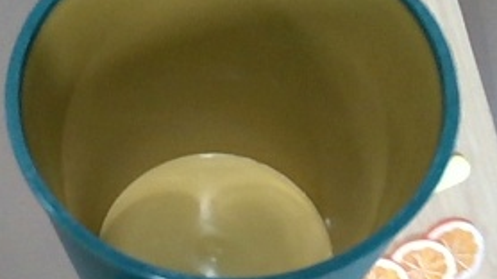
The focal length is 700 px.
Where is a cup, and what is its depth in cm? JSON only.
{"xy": [233, 88], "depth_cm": 19.5}
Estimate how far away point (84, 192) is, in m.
0.196
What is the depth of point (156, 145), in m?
0.215
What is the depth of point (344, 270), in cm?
12.2
